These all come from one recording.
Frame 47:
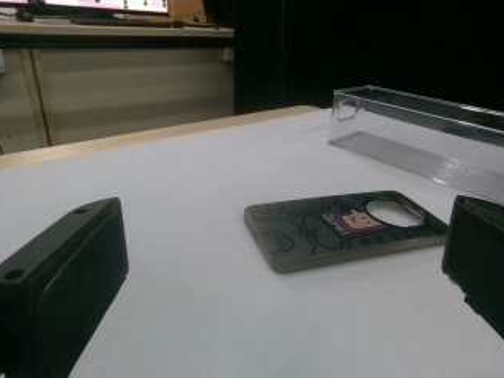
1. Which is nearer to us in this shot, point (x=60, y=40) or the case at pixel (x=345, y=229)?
The case at pixel (x=345, y=229).
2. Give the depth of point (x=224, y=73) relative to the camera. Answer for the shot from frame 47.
189.3 centimeters.
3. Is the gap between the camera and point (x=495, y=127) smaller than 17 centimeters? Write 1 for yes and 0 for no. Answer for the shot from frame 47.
0
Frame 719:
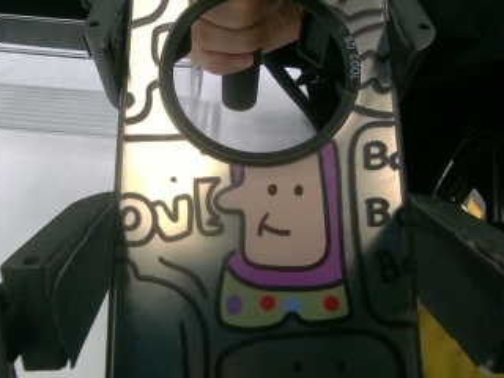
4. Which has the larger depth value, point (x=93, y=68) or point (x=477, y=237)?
Point (x=93, y=68).
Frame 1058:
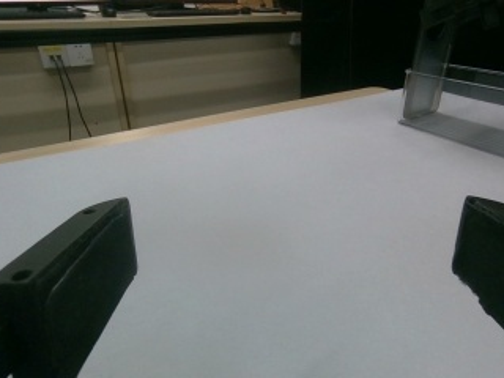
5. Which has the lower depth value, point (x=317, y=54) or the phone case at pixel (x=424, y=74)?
The phone case at pixel (x=424, y=74).
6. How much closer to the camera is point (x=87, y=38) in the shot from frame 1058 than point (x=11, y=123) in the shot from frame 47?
27.8 centimeters.
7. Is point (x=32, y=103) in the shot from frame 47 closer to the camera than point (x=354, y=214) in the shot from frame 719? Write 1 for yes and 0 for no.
0
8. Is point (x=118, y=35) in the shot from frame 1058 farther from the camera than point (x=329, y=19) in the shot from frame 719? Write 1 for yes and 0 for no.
1
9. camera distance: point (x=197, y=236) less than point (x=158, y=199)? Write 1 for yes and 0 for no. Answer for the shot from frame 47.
1
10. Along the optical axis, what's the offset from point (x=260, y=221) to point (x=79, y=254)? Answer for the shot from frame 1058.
-21.1 centimeters.
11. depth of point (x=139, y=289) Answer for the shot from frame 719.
7.7 centimeters.
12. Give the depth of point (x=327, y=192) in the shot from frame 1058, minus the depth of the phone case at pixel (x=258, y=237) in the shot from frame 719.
23.6 centimeters.
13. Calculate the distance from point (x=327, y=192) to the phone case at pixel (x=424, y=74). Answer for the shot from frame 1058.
25.8 centimeters.
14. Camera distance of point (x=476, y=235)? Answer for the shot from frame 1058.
8.4 centimeters.
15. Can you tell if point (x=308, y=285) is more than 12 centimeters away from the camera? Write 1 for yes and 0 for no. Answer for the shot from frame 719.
0
